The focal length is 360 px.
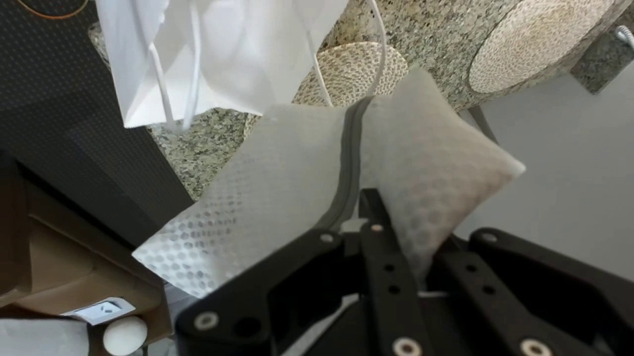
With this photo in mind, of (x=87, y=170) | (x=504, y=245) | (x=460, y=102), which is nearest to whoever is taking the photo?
(x=504, y=245)

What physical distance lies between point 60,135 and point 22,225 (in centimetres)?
39.6

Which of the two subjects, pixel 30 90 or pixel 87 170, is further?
pixel 87 170

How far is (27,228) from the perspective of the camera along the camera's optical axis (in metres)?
1.478

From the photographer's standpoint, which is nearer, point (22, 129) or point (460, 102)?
point (460, 102)

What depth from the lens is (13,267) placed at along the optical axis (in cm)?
132.5

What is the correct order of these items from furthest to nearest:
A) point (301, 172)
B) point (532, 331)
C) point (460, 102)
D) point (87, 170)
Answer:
1. point (87, 170)
2. point (460, 102)
3. point (301, 172)
4. point (532, 331)

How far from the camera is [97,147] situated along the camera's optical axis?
1.704m

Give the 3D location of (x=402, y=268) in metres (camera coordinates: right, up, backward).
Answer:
(0.022, -0.024, -0.098)

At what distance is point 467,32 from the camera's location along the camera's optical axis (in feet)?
2.353

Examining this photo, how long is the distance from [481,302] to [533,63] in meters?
1.048

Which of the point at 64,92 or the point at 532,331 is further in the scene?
the point at 64,92

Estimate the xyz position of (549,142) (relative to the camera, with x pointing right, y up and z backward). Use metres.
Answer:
(0.626, 0.100, -0.990)

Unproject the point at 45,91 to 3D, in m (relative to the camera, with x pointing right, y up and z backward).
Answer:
(-1.038, 0.332, -1.378)

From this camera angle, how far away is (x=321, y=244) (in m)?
0.117

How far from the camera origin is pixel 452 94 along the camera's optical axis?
893 mm

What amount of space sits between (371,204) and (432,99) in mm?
53

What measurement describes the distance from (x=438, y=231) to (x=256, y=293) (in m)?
0.062

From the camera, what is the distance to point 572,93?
103.1 centimetres

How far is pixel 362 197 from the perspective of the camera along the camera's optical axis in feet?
0.534

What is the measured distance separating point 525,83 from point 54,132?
5.845 ft

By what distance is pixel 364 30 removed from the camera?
1.932ft

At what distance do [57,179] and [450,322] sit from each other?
211.1 centimetres
